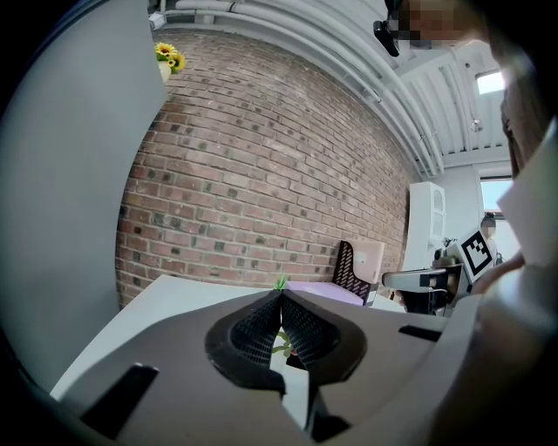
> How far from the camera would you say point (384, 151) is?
About 105.1cm from the camera.
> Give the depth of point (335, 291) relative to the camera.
60.1cm from the camera.
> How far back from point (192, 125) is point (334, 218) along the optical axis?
About 30.6cm.
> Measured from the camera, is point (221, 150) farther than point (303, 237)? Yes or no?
no
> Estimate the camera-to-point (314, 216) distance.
I'd estimate 70.7cm.
